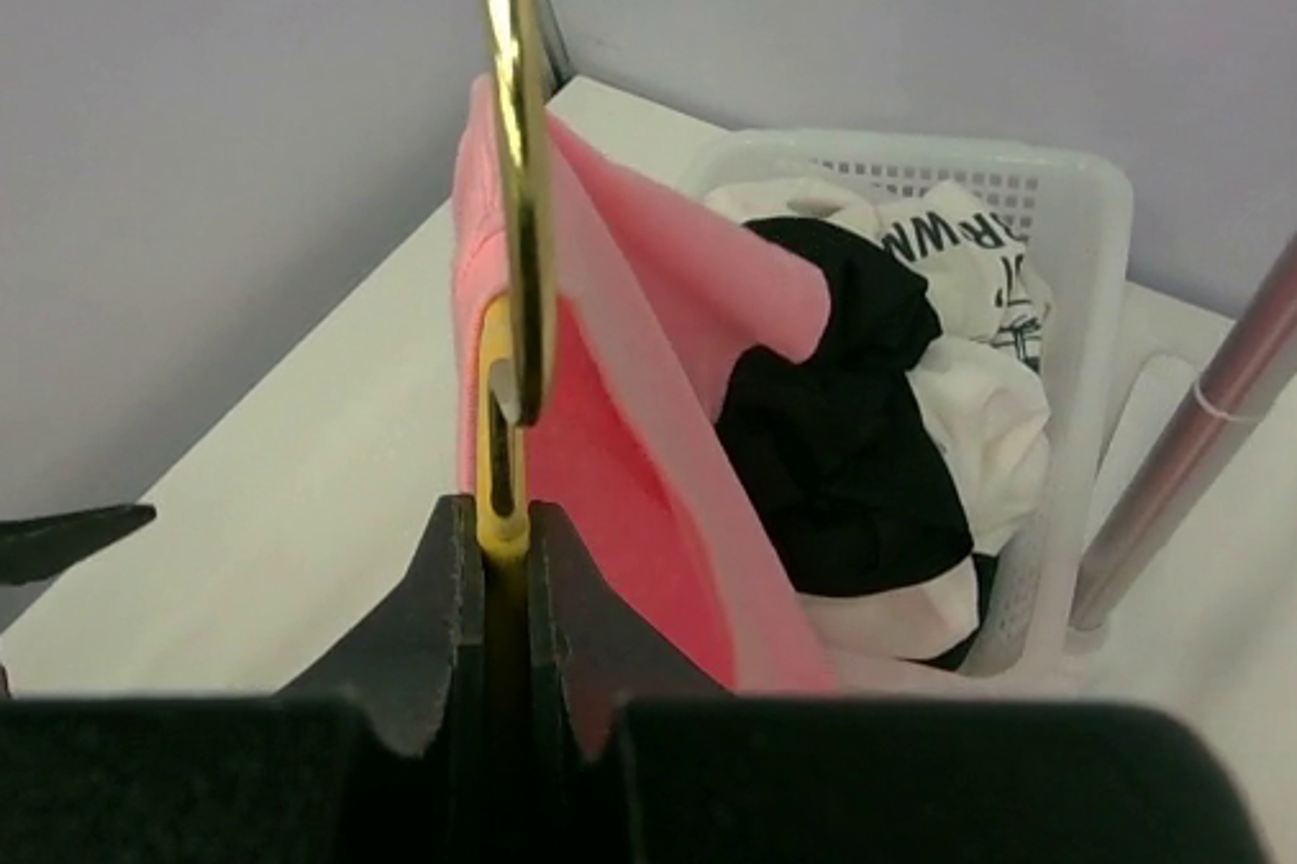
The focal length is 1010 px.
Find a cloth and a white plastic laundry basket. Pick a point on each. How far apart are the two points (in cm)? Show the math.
Cloth: at (985, 293), depth: about 54.9 cm
White plastic laundry basket: at (1065, 201), depth: about 59.7 cm
Gap across the image: about 9.3 cm
Depth gap = 59.7 - 54.9 = 4.8 cm
Total distance = sqrt(gap across the image^2 + depth gap^2) = sqrt(9.3^2 + 4.8^2) = 10.5 cm
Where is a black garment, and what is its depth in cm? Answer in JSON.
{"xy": [844, 473], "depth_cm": 47.2}
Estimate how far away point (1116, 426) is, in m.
0.58
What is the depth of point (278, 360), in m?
0.90
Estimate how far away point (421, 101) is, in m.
0.88
